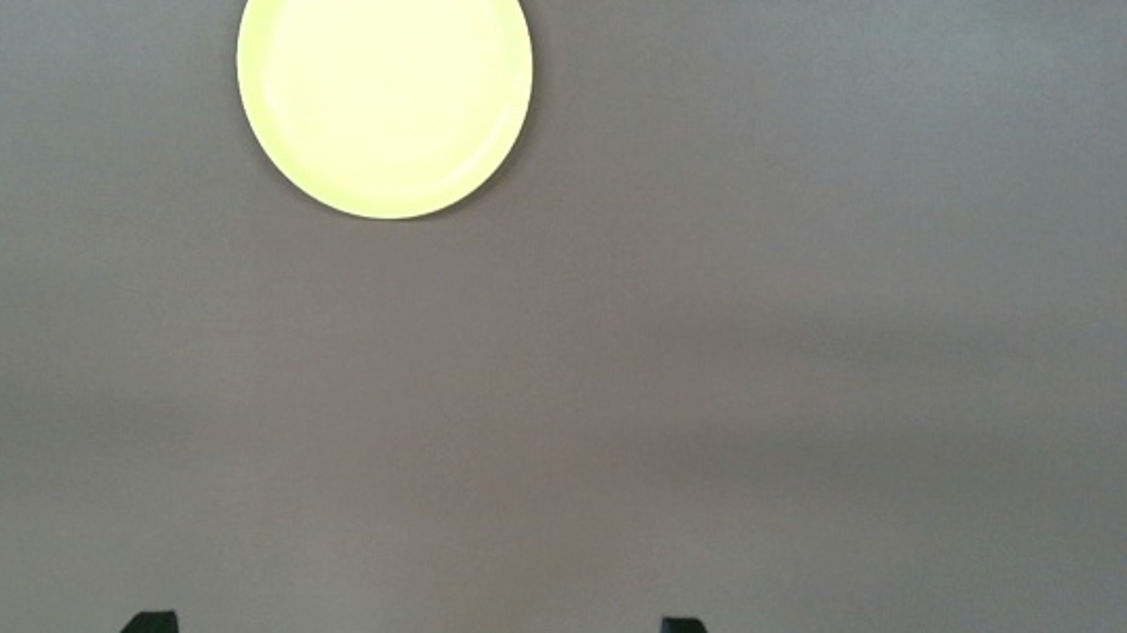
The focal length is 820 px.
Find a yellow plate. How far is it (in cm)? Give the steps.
Location: (385, 53)
Edges: (238, 64), (530, 64)
Size in the image = 530 - 238 = 292 px
Real size ≈ 18.5 cm
Depth = focal length · real size / size in the image = 820 · 18.5 / 292 = 52.0 cm
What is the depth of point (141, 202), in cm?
55.0
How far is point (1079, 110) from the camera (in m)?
0.527
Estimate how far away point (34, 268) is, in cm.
56.3
